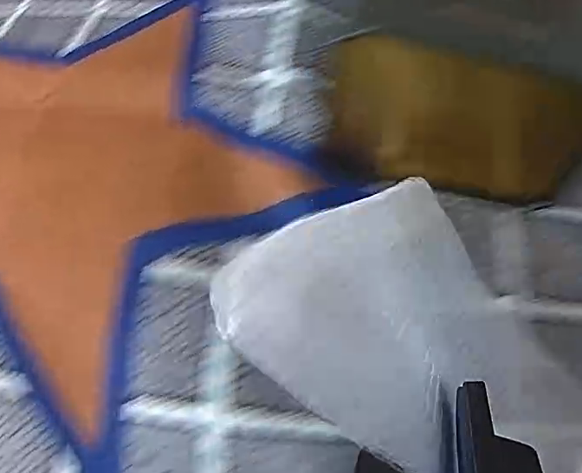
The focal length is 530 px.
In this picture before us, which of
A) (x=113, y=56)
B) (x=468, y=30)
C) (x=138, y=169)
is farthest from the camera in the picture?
(x=113, y=56)

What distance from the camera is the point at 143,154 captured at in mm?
179

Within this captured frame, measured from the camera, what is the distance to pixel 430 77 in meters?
0.132

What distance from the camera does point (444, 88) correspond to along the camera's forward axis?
133mm

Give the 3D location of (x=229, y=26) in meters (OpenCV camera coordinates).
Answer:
(-0.029, -0.085, 0.207)

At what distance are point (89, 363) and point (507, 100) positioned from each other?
5.48 inches

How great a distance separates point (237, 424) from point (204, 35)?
147 millimetres

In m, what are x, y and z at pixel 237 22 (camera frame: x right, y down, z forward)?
(-0.026, -0.087, 0.208)

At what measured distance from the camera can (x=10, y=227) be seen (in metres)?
0.166

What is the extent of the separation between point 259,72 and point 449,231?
0.312 feet

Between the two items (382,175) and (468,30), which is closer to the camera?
(468,30)

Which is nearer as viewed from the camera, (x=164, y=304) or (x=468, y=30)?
(x=468, y=30)

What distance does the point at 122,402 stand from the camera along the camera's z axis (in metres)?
0.142

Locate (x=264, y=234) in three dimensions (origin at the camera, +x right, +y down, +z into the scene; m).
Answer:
(-0.008, -0.001, 0.167)

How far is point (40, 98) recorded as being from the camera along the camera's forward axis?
0.189m

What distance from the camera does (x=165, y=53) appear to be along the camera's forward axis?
20.1 cm

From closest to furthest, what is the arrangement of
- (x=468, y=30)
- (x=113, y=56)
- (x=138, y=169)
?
(x=468, y=30), (x=138, y=169), (x=113, y=56)

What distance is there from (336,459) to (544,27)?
0.441 ft

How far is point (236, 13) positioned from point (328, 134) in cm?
8.6

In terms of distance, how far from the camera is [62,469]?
134 millimetres

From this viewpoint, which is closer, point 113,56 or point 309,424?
point 309,424

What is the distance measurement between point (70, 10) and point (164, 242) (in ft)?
0.431

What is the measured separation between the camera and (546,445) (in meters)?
0.134
